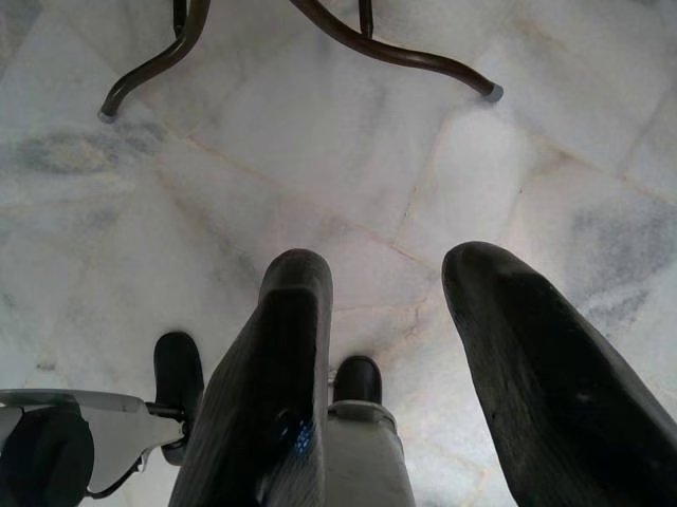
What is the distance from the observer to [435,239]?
65.1 cm

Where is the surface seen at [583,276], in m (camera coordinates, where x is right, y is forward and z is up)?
(0.362, 0.637, -0.038)

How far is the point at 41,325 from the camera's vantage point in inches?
26.95

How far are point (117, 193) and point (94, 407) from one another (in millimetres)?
418

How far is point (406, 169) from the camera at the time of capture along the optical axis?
0.67 meters

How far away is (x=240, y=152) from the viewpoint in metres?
0.69

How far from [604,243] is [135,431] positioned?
66.7cm

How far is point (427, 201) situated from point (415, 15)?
0.31 meters

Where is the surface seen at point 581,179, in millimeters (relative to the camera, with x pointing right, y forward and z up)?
(367, 650, 109)

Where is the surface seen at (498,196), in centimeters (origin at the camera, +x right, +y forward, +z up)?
(24.2, 65.3, 8.1)

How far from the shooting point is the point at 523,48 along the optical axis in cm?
67.7

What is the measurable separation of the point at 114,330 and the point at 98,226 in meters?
0.17

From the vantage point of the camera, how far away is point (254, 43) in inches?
27.69

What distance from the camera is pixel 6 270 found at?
2.294ft

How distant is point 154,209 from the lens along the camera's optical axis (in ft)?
2.26

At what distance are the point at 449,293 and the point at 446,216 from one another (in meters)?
0.57

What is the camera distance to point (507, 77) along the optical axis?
672 mm

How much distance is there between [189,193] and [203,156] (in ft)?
0.21
